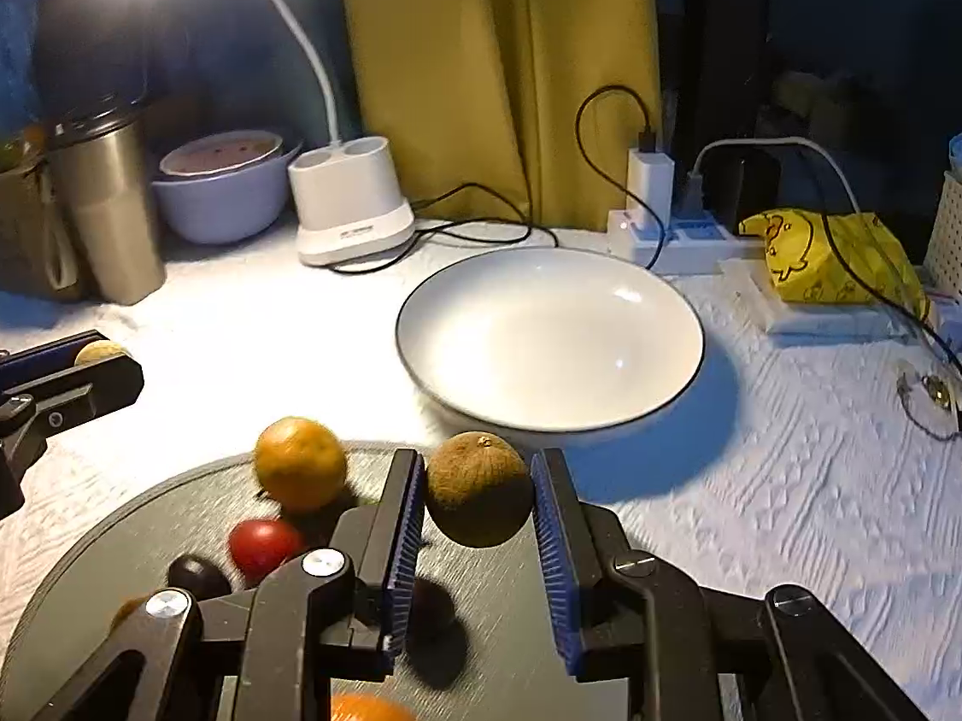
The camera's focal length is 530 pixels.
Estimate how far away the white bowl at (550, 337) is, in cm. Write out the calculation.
Real size ≈ 17.6 cm
Edge pixels: (396, 342), (705, 342)
Apparent size = 705 − 396 = 309 px
Distance from the camera = focal length × real size / apparent size = 530 × 17.6 / 309 = 30.2 cm
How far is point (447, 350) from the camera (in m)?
0.318
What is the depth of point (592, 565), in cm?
7.6
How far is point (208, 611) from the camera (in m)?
0.066
